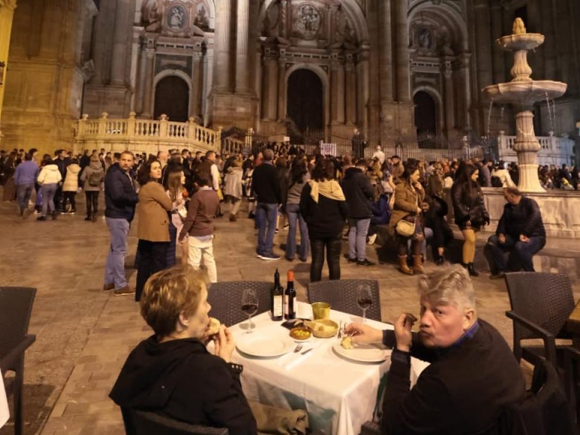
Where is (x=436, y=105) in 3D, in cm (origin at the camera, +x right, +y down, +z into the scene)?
(1096, -837, 2795)

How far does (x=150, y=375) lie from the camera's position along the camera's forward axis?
1282mm

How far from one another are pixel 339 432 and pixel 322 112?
26226 millimetres

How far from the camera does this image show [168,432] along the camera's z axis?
3.99 feet

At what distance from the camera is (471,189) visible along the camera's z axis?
229 inches

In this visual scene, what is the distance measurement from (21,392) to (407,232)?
502 cm

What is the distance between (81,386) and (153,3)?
26756 millimetres

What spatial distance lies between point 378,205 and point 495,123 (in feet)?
71.0

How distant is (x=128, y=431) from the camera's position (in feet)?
4.57

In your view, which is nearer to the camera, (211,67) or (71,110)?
(71,110)

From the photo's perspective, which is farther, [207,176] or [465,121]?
[465,121]

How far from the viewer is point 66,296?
4.39m

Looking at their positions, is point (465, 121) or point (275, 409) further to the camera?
point (465, 121)

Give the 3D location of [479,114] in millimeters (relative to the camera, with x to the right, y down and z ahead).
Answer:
(12822, -6963, 25369)

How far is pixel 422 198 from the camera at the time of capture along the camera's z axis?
6131mm

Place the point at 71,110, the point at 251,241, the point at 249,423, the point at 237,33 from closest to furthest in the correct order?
1. the point at 249,423
2. the point at 251,241
3. the point at 71,110
4. the point at 237,33

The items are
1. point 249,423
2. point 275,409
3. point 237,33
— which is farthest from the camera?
point 237,33

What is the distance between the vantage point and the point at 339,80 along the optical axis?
25564 millimetres

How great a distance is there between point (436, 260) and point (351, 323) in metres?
4.81

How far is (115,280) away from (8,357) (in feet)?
9.03

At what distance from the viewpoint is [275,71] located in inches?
977

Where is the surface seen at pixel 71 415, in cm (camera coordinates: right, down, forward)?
(-139, 126, 228)

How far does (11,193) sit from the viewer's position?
35.4 feet
